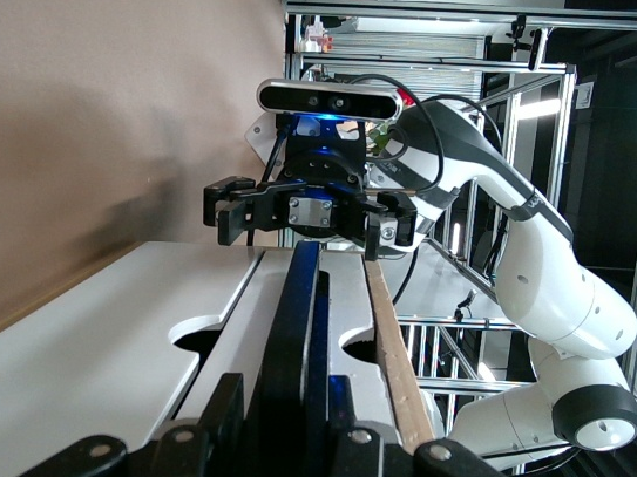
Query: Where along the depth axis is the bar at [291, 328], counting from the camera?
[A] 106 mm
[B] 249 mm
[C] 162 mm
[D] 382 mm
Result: C
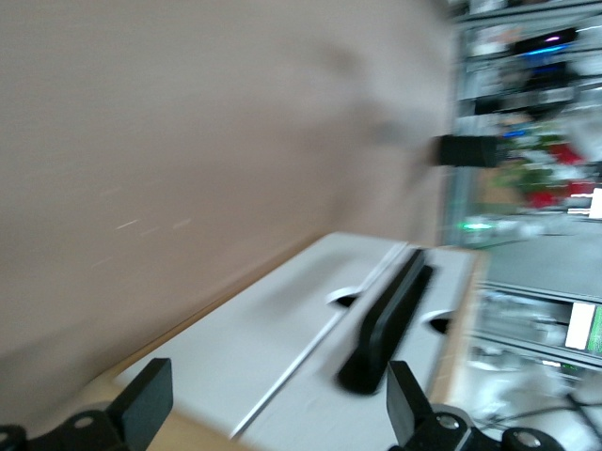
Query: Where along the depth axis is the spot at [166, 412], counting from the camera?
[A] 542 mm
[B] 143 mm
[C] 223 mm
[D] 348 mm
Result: B
